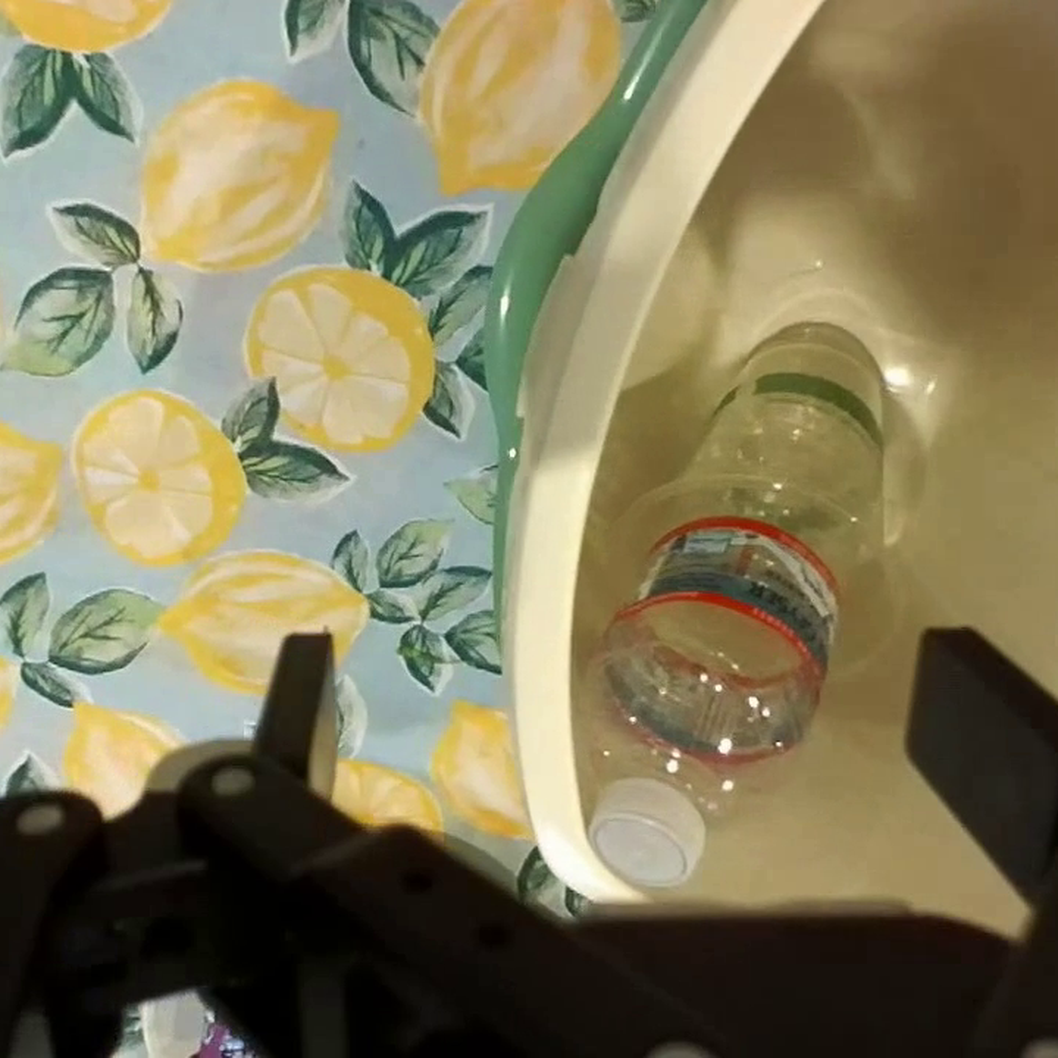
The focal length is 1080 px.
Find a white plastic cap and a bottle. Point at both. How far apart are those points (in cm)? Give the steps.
White plastic cap: pixel (645, 820), depth ≈ 27.1 cm
Bottle: pixel (750, 538), depth ≈ 32.4 cm
Gap in the image plane ≈ 8.3 cm
Depth gap = 32.4 − 27.1 = 5.3 cm
Total distance = √(gap in the image plane² + depth gap²) = √(8.3² + 5.3²) = 9.8 cm
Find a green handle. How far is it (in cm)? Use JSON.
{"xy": [560, 203], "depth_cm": 34.4}
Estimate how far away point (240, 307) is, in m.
0.452
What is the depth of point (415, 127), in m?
0.421
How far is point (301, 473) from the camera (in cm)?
47.7
